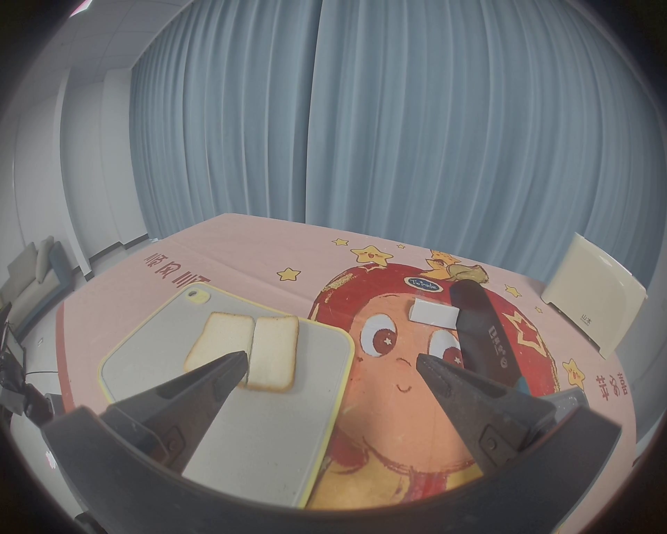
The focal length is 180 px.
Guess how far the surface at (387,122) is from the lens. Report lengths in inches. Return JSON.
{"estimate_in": 25.4}
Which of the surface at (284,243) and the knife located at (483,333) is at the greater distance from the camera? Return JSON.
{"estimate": "surface at (284,243)"}
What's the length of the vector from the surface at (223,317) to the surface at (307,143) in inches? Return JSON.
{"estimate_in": 36.4}
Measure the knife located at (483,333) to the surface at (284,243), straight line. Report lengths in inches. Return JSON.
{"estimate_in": 14.0}
